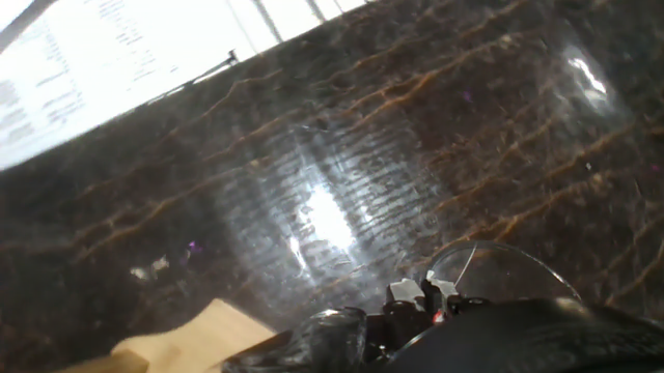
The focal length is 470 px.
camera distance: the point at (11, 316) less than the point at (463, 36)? yep
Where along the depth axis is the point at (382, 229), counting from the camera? Maybe 396 mm.
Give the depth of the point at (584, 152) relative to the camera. Roughly 414 mm.
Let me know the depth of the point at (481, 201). 403 mm, roughly.
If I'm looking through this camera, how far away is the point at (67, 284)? 381 mm.
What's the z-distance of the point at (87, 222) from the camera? 392 mm from the camera.
